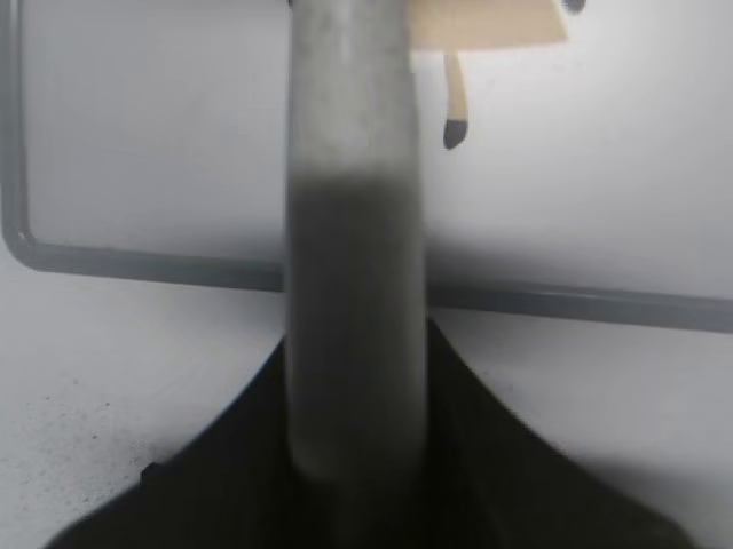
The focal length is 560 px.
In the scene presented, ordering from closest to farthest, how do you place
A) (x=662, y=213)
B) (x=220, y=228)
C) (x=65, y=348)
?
(x=662, y=213) → (x=220, y=228) → (x=65, y=348)

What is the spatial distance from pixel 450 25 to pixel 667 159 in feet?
0.19

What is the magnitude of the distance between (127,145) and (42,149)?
1.03 inches

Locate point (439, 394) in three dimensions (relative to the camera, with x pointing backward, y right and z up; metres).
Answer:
(-0.090, 0.011, -0.022)

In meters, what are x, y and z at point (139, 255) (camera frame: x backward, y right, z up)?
(-0.156, -0.063, -0.001)

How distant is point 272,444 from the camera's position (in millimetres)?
77

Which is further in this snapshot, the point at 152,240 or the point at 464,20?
the point at 152,240

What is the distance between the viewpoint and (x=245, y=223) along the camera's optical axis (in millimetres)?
148

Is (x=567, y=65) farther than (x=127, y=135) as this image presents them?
No

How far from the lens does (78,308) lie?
167 millimetres

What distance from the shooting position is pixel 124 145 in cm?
15.2

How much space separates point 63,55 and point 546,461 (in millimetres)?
155

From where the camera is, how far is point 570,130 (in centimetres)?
13.1

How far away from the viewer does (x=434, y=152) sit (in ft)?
0.45

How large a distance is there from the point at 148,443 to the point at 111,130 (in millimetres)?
91

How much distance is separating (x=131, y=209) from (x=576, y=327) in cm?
12.0

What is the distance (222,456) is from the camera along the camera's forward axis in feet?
0.24

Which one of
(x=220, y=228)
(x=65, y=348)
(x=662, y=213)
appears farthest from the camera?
(x=65, y=348)

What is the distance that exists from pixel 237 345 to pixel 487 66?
0.10m

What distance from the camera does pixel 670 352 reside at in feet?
0.44

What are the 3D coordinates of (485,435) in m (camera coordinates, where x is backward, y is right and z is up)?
(-0.078, 0.016, -0.025)

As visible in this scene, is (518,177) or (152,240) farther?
(152,240)

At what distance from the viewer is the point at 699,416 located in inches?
5.38
